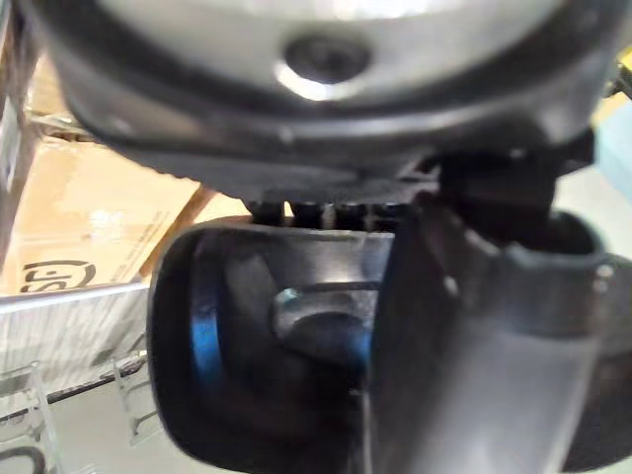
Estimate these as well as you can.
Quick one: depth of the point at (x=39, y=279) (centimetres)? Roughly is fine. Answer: 41 cm.
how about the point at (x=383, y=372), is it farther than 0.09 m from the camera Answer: No.
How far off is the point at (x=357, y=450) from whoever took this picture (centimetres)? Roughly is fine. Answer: 11 cm.
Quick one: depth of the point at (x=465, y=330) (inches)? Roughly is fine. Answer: 2 in.
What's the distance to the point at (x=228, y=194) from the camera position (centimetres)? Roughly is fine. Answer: 8 cm.
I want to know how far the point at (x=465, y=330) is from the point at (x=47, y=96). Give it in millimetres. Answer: 315 mm.
